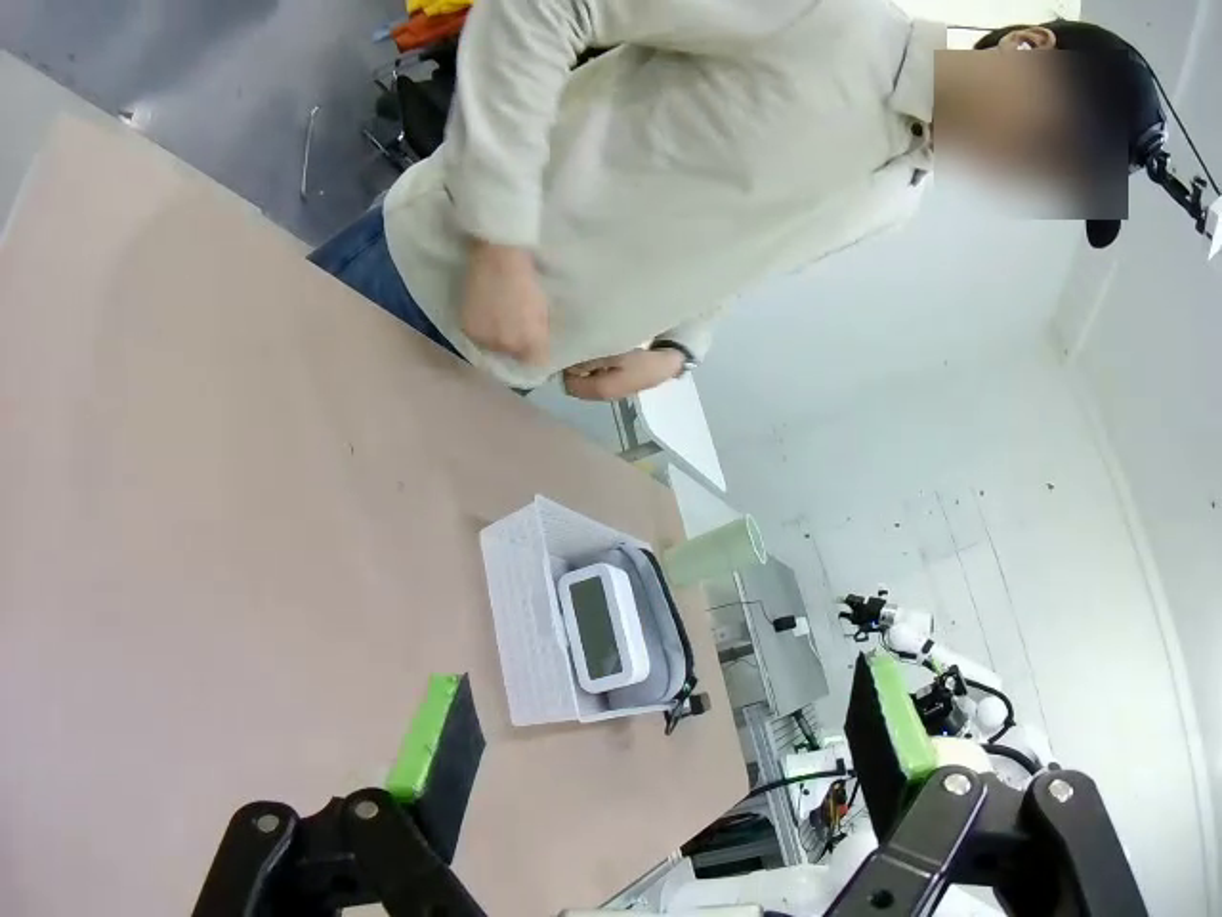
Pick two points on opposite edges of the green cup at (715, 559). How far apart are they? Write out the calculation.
Real span: about 7.5 cm
Edges: (706, 533), (721, 576)
Span in pixels = sqrt((721 - 706)^2 + (576 - 533)^2) = 46 px
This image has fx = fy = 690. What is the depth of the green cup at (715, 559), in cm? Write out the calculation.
Distance = focal length * real span / span in pixels = 690 * 7.5 / 46 = 112.5 cm
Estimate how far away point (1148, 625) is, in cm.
272.1
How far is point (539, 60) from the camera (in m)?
0.508
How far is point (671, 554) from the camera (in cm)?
115.1
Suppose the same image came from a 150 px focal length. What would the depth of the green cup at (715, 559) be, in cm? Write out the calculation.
Distance = focal length * real span / span in pixels = 150 * 7.5 / 46 = 24.5 cm
